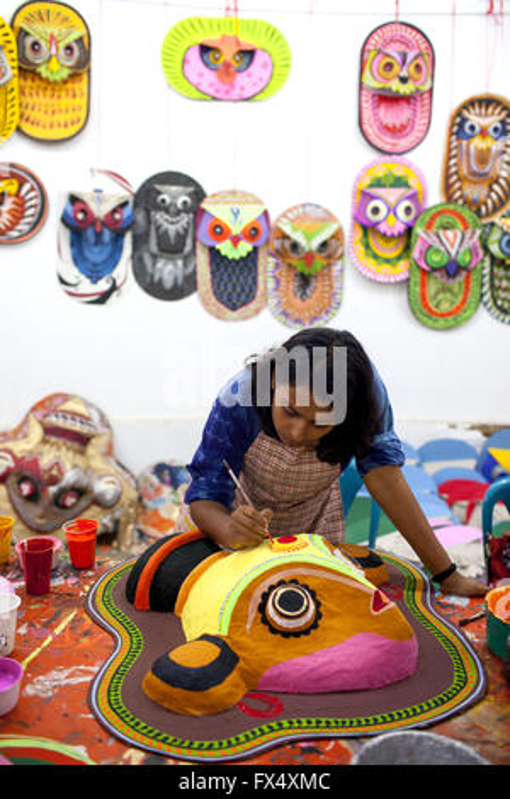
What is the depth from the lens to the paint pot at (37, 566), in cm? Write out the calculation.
Edge pixels: (37, 537), (37, 597)
Physical size across the line of sight: about 14.8 cm
Size in the image = 597 - 537 = 60 px
Focal length: about 630 px
Distance from the camera = focal length * physical size / size in the image = 630 * 14.8 / 60 = 155.4 cm
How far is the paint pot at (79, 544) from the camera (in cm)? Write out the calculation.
Edge pixels: (81, 519), (81, 570)
Physical size across the line of sight: about 13.9 cm
Size in the image = 570 - 519 = 51 px
Distance from the camera = focal length * physical size / size in the image = 630 * 13.9 / 51 = 171.7 cm
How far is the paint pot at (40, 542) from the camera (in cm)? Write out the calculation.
Edge pixels: (15, 549), (62, 549)
Physical size across the line of sight: about 12.4 cm
Size in the image = 62 - 15 = 47 px
Distance from the camera = focal length * physical size / size in the image = 630 * 12.4 / 47 = 166.2 cm
